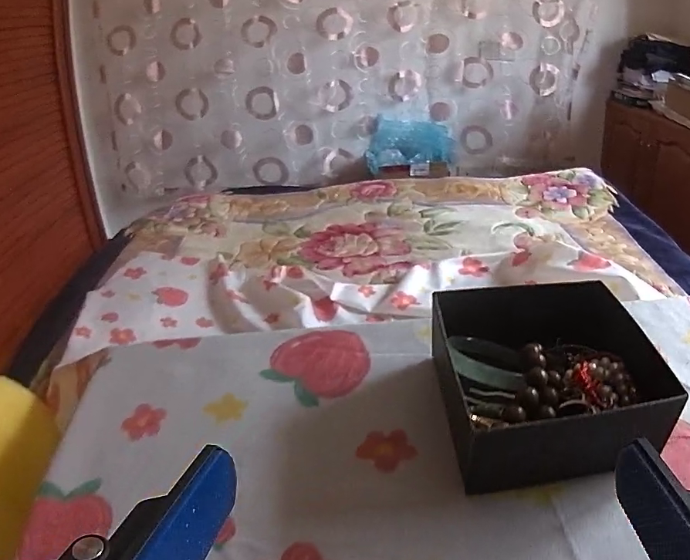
**Question:** Measure the surface at 462,56 to the surface at 199,5, straight line. No need to be exact. Reply in plain English.
**Answer:** Around 1.2 meters.

**Question:** i need the depth for the surface at 296,170
No need to be exact. Reply in plain English.
**Answer:** Roughly 2.1 meters.

**Question:** Is the surface at 199,5 nearer the camera than the surface at 498,441, or is it the reverse? Reply in plain English.
**Answer:** That's the surface at 498,441.

**Question:** The surface at 344,191 or the surface at 525,52, farther from camera? Reply in plain English.
**Answer:** The surface at 525,52.

**Question:** From where this photo was taken, how far away is the surface at 462,56? No need to be exact. Reply in plain English.
**Answer:** Approximately 1.9 meters.

**Question:** What is the distance between the camera and the surface at 569,289? No need to be exact. Reply in plain English.
**Answer:** Looks like 0.3 meters.

